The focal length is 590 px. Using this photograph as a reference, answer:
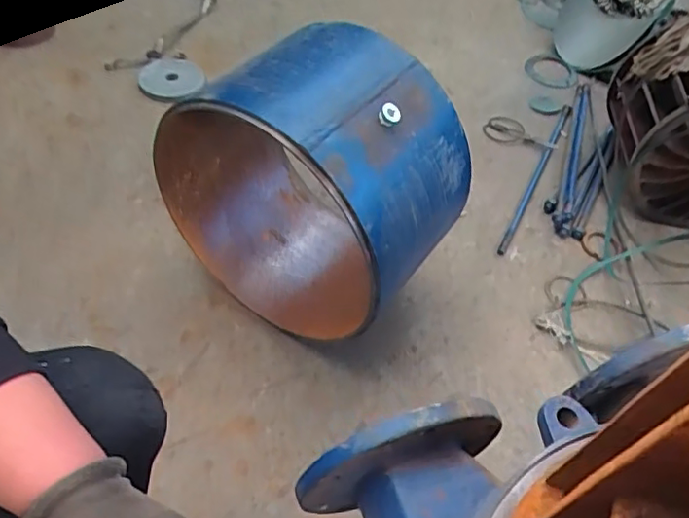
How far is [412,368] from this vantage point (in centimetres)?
96.6

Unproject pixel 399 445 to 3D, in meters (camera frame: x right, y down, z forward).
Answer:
(0.043, 0.147, 0.460)

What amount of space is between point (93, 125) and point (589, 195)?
42.16 inches

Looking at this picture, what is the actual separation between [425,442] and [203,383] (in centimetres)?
49.6

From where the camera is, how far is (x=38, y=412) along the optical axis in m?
0.39

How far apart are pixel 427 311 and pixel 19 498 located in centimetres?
74.0

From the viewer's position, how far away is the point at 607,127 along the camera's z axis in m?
1.44

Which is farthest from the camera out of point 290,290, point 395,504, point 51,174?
point 51,174

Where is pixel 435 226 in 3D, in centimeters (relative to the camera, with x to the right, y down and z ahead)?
(12.5, -4.5, 80.5)

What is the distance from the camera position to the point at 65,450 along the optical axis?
37.5 centimetres

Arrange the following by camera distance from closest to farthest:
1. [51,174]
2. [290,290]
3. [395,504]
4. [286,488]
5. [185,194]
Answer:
[395,504], [286,488], [185,194], [290,290], [51,174]

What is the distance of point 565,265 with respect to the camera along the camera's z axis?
3.791ft

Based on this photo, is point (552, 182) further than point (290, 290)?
Yes

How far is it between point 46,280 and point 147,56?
0.62 meters

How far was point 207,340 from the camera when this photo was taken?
3.091 ft

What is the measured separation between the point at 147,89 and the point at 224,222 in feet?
1.73

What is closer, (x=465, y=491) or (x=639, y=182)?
(x=465, y=491)

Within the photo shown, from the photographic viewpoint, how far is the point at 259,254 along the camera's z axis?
3.369 feet

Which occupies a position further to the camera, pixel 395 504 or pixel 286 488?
pixel 286 488

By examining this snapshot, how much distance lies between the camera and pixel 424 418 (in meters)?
0.46

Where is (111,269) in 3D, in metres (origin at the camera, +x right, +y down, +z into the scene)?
(-0.401, 0.018, 1.007)

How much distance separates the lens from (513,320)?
106.2 centimetres

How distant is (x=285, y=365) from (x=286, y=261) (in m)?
0.20
